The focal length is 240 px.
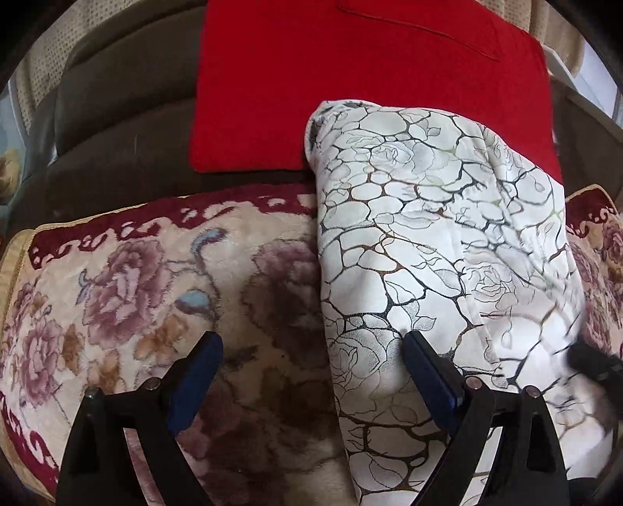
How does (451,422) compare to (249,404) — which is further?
(249,404)

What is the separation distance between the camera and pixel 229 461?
0.389 feet

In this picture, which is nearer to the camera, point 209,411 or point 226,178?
point 209,411

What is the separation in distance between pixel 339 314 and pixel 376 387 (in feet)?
0.166

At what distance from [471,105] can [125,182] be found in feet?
2.236

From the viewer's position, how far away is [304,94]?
30.1 centimetres

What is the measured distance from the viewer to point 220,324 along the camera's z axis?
0.610 feet

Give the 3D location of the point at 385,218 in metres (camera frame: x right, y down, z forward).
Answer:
(0.057, -0.037, 0.173)

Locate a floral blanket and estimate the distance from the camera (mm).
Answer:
(129, 296), 202 mm

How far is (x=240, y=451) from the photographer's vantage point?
0.408ft

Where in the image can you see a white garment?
(436,241)

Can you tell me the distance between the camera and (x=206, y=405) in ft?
0.471

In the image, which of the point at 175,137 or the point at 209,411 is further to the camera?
the point at 175,137

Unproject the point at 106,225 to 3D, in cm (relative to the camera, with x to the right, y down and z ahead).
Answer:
(-33.4, -6.7, 28.0)

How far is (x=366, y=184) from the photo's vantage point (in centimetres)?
19.5

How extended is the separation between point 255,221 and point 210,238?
0.055m

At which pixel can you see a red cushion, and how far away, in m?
[351, 78], 0.299 m

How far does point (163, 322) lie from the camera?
0.185m

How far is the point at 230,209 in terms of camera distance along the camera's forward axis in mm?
280

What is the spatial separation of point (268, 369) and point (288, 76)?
15.49 inches
